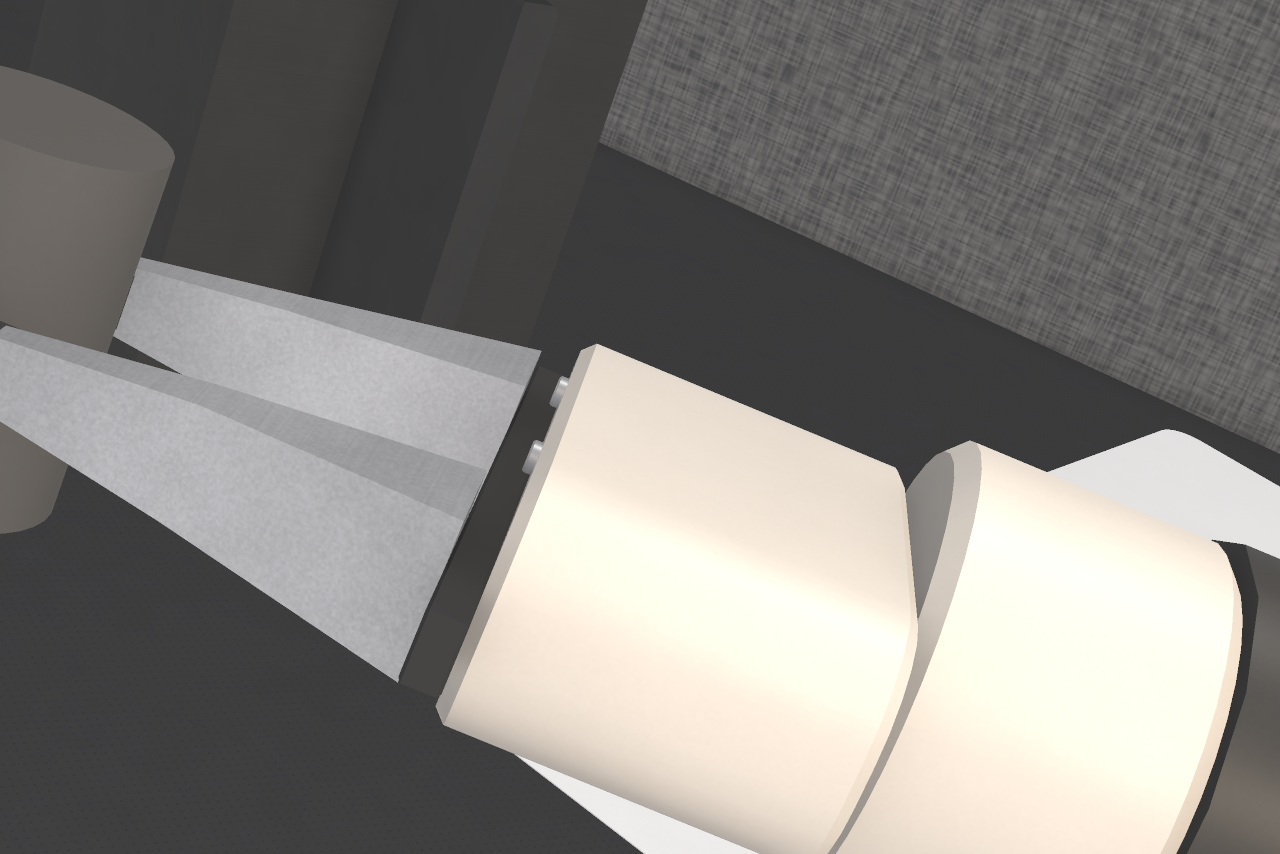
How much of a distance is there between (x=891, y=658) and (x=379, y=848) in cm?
155.9

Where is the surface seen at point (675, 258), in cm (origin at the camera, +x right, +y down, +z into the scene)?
(4.9, -23.4, 324.8)

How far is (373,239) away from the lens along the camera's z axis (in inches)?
83.73

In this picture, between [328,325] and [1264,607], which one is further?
[328,325]

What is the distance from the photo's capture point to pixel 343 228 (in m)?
2.17

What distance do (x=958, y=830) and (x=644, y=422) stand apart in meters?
0.08

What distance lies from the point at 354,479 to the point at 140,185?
0.191 ft

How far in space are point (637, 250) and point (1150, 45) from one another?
773 mm

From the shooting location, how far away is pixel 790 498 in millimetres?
346

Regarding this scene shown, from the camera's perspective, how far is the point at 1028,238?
11.179ft

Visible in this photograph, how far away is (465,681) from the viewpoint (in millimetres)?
313

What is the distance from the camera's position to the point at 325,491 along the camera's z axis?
31.6 cm

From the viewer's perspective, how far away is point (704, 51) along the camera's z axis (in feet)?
11.47

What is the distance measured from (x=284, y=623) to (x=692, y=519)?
5.856 ft

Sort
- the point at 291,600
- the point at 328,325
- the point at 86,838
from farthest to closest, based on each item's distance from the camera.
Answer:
1. the point at 86,838
2. the point at 328,325
3. the point at 291,600

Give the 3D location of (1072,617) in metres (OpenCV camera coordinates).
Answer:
(0.060, 0.027, 0.326)

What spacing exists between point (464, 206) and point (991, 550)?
5.615 feet

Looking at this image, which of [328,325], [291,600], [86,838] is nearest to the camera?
[291,600]

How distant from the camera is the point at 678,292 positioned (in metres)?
3.13

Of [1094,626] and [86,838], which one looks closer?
[1094,626]

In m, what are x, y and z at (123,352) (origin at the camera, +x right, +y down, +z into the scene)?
(-0.482, -0.069, 2.184)

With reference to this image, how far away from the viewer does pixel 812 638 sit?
0.31m
